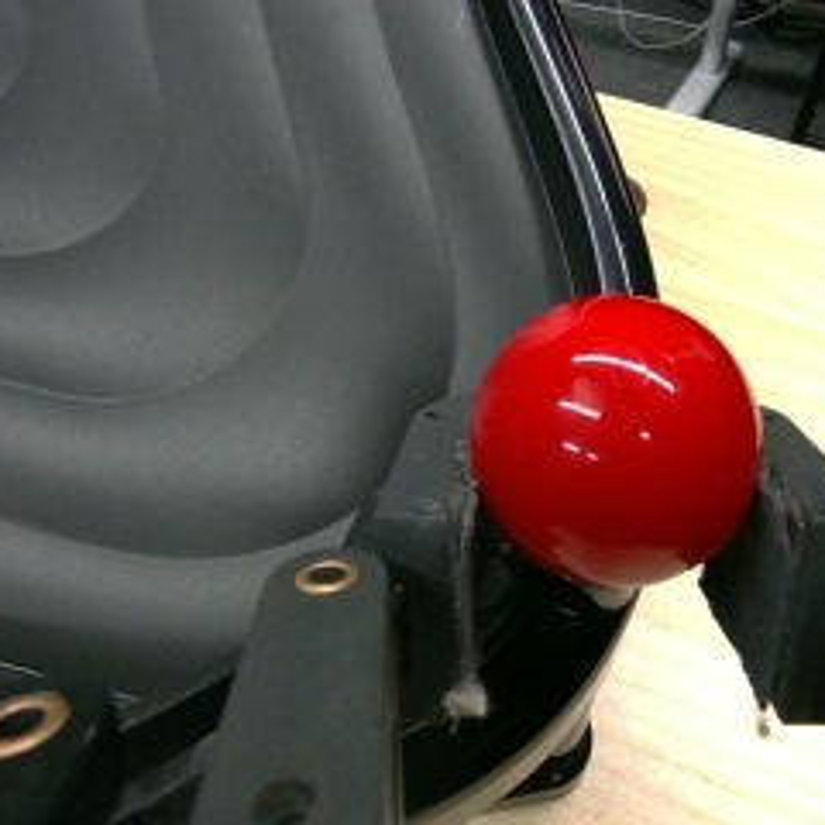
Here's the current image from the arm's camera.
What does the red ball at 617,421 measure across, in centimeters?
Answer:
3
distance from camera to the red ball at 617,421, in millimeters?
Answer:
80
